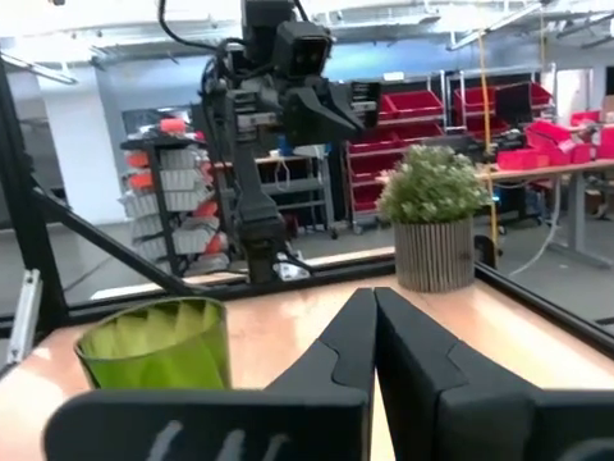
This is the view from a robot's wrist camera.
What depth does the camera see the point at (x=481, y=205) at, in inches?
24.7 in

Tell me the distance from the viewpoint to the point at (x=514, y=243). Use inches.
133.8 in

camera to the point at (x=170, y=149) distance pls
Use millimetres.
2666 mm

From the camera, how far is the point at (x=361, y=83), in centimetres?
45.9 cm

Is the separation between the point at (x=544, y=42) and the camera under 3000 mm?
nope

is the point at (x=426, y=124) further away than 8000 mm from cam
nope

